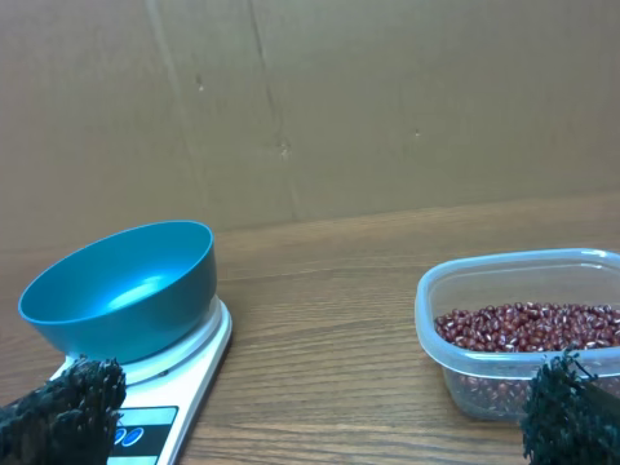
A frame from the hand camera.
Prompt: Which would the camera see as farther away: point column 109, row 351 or point column 469, row 377?
Response: point column 109, row 351

Prompt: Estimate depth: point column 443, row 78. No need to be exact.
Response: approximately 21 inches

Prompt: Any idea how far point column 548, row 54 is from point column 443, row 78? No need to be exact.
Response: approximately 5 inches

Prompt: Need depth of point column 548, row 54 from the camera. No need to be exact.
Response: approximately 20 inches

Prompt: What's the front-to-back distance from point column 420, row 318 to point column 474, row 100, relative to the camera? No need to be exact.
Response: approximately 10 inches

